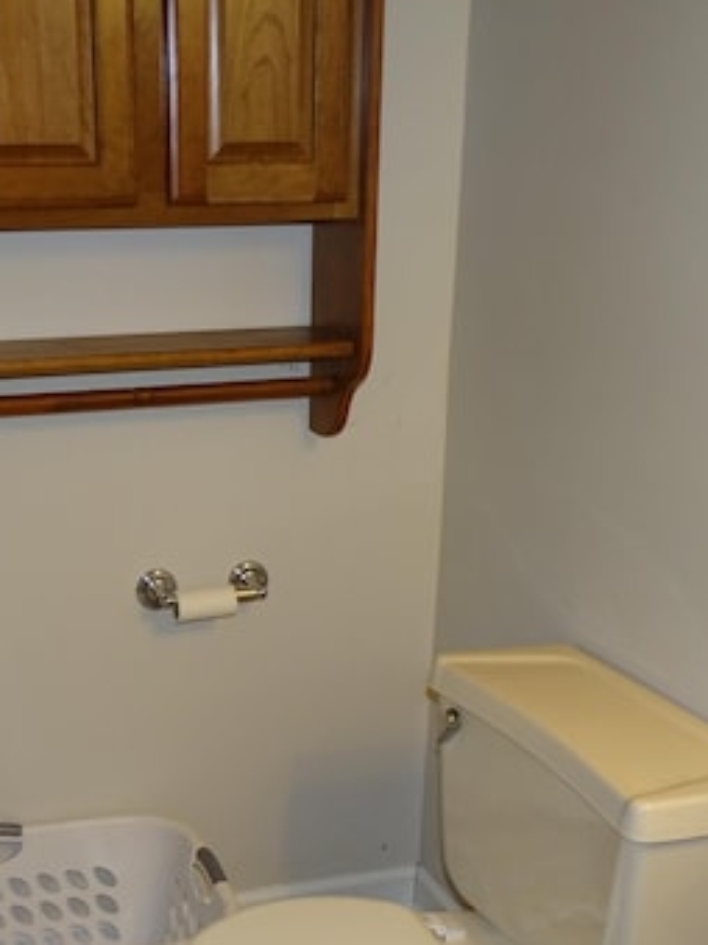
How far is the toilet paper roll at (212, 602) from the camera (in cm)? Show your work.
Edges: (175, 611), (240, 604)
Actual size ≈ 11.0 cm
Size in pixels = √((240 − 175)² + (611 − 604)²) = 65 px
Focal length ≈ 1300 px
Distance = focal length × actual size ÷ size in pixels = 1300 × 11.0 ÷ 65 = 220.0 cm
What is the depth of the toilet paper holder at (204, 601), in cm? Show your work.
Edges: (136, 598), (269, 586)
Actual size ≈ 22.5 cm
Size in pixels = √((269 − 136)² + (598 − 586)²) = 134 px
Distance = focal length × actual size ÷ size in pixels = 1300 × 22.5 ÷ 134 = 218.3 cm
